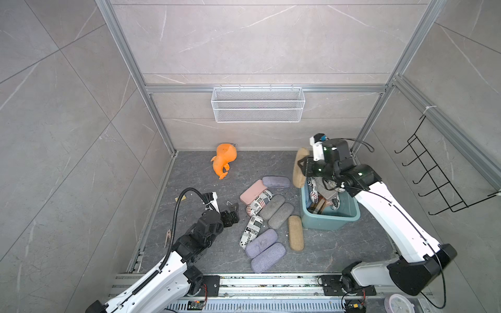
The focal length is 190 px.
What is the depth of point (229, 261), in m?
0.813
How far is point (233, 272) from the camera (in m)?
0.794
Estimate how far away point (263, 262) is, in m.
0.782
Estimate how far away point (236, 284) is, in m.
0.769
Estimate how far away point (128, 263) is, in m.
0.853
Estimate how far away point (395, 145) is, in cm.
93.5
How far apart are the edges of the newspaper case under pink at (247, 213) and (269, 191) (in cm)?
16.4
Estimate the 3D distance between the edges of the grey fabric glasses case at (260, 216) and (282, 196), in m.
0.159
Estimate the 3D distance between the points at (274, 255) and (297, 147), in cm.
71.1
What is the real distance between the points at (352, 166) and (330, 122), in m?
0.643
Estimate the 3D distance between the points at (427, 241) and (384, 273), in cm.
16.5
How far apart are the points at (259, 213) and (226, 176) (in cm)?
29.9
